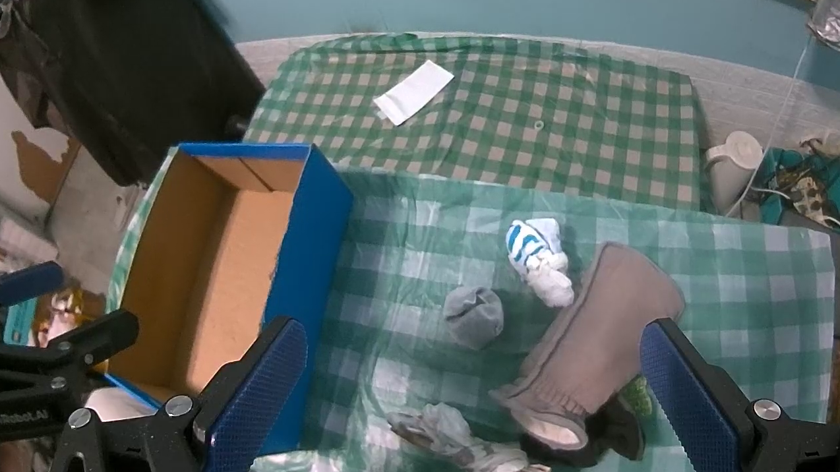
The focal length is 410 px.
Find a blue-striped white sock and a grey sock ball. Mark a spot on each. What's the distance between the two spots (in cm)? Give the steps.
Blue-striped white sock: at (536, 246), depth ≈ 37.1 cm
Grey sock ball: at (474, 316), depth ≈ 35.2 cm
Offset in the image plane ≈ 8.3 cm
Depth offset = 37.1 - 35.2 = 1.9 cm
Total distance = √(offset in the image plane² + depth offset²) = √(8.3² + 1.9²) = 8.5 cm
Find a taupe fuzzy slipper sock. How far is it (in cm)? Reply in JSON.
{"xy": [595, 349], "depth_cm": 30.8}
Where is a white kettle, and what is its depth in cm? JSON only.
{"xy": [736, 171], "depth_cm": 91.8}
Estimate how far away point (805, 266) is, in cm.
35.1
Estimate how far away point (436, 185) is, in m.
0.465
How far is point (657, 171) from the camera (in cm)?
79.9
